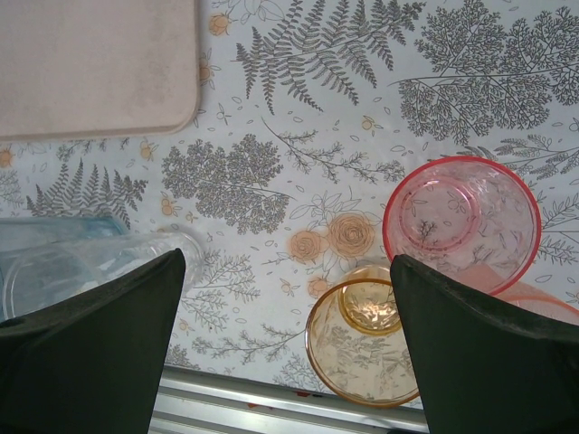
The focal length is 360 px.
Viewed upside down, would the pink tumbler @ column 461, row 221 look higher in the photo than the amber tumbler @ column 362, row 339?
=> No
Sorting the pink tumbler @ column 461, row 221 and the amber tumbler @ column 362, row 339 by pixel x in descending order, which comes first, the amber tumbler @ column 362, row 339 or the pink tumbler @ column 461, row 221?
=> The pink tumbler
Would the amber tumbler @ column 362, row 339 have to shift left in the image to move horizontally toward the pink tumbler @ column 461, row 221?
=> No
